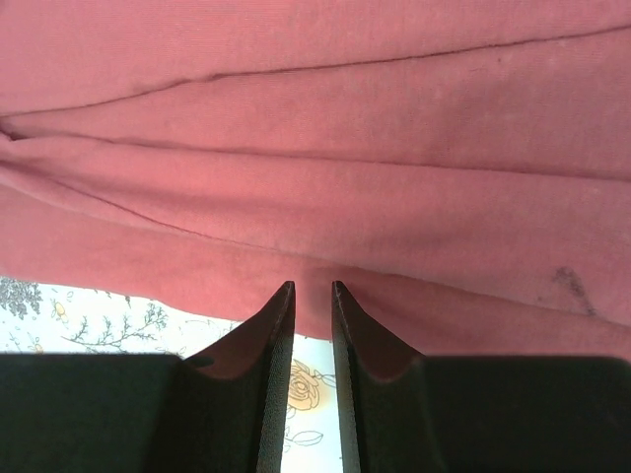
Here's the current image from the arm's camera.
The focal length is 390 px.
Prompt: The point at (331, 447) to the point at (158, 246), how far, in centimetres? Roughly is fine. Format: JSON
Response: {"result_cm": 14}

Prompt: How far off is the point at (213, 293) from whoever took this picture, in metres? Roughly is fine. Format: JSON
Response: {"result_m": 0.19}

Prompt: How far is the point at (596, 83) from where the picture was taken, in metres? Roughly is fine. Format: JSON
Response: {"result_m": 0.11}

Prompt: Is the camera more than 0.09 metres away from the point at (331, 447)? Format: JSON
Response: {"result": true}

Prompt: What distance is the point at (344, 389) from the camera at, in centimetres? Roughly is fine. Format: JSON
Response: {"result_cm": 10}

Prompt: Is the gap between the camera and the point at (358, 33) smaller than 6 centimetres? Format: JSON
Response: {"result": false}

